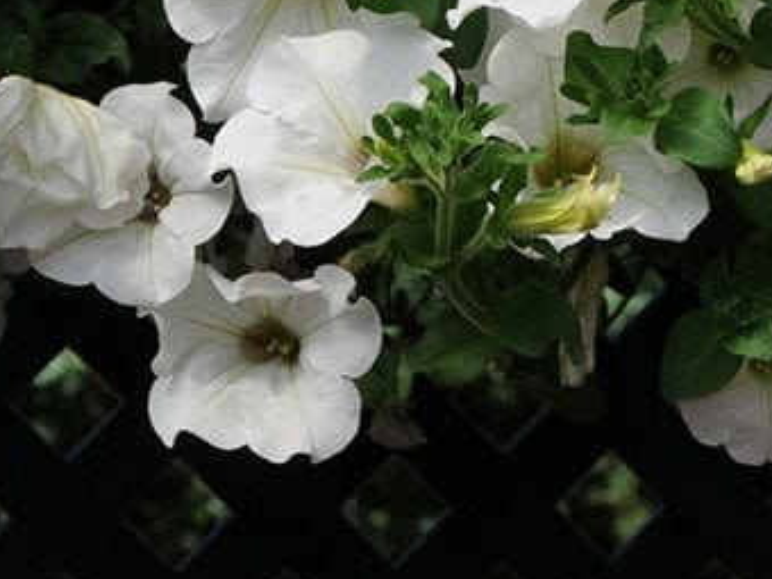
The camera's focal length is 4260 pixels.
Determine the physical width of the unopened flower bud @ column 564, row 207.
0.012 metres

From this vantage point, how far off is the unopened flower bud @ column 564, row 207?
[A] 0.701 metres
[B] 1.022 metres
B

